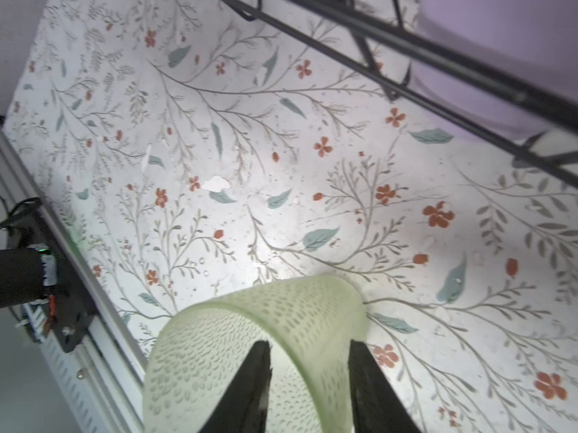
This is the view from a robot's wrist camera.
The spot at (x=325, y=211) vs the spot at (x=205, y=170), which is nearer the lens? Reply in plain English. -> The spot at (x=325, y=211) sits closer.
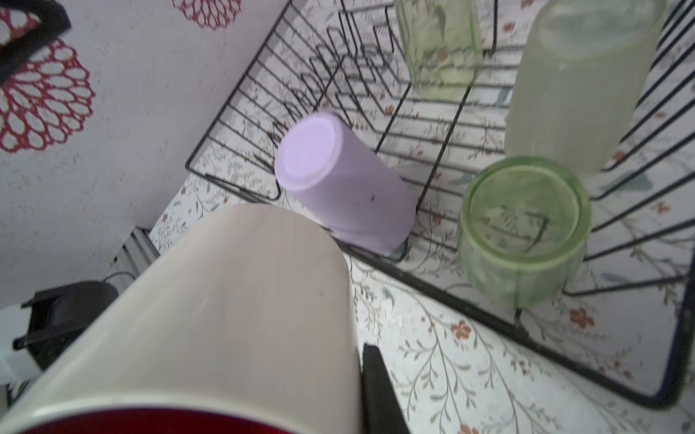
The lilac tumbler at (x=345, y=184) vs the spot at (x=46, y=119), which is nearer the lens? Reply in plain English. -> The lilac tumbler at (x=345, y=184) sits closer.
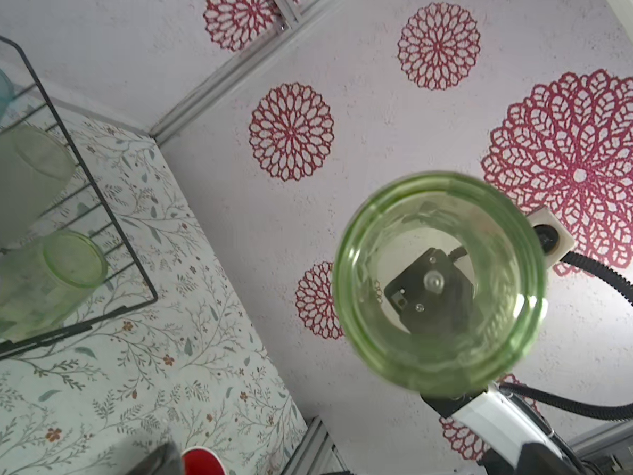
The spot at (x=233, y=399) vs the spot at (x=131, y=450), which is nearer the lens? Reply in plain English. -> The spot at (x=131, y=450) sits closer.
